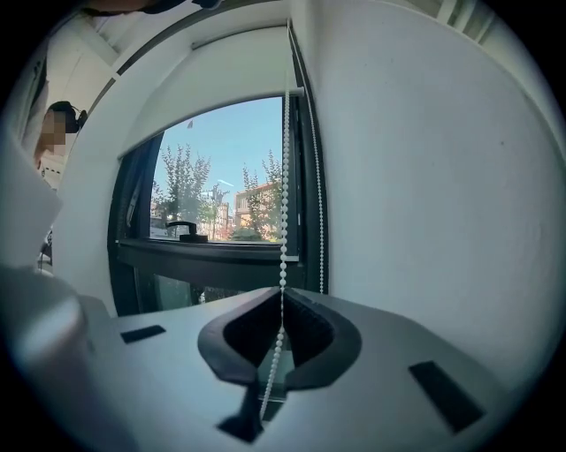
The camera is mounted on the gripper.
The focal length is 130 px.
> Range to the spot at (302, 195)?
0.271 m
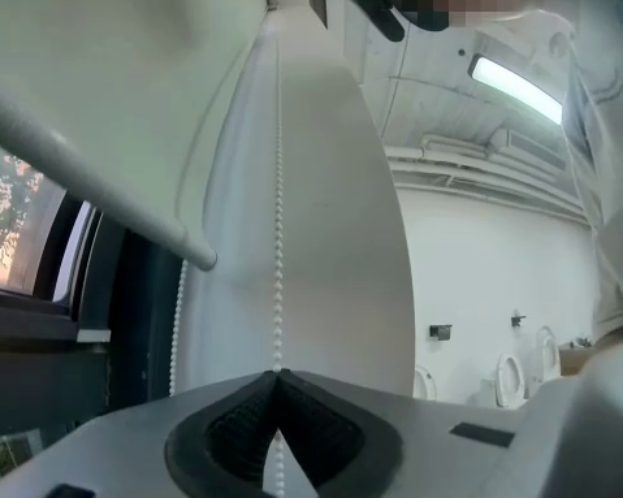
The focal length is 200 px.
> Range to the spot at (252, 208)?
0.200 m
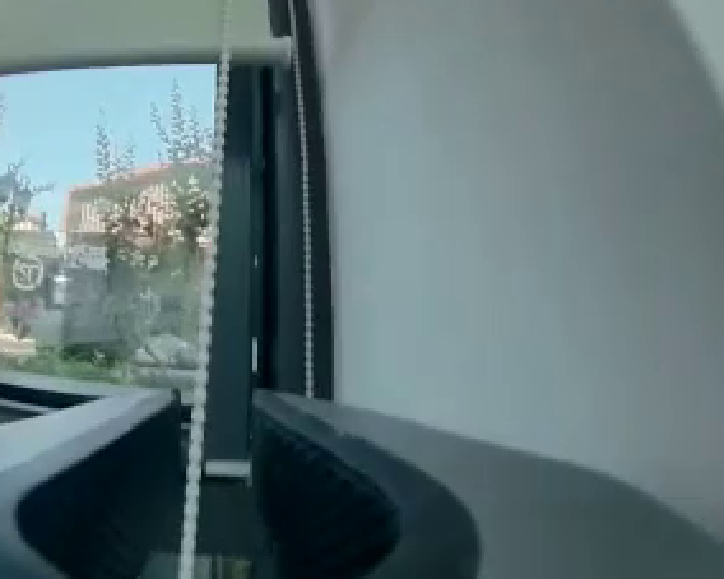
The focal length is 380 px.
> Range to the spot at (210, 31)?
0.234 m
